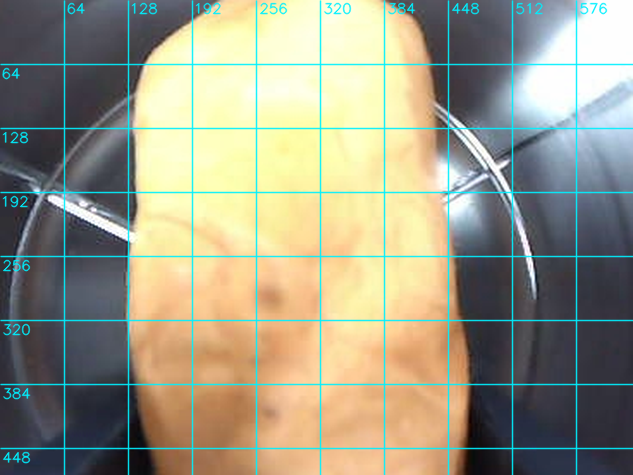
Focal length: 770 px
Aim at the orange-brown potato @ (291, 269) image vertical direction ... up
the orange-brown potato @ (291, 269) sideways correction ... 0.1 inches to the left
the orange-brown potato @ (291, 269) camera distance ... 3.8 inches
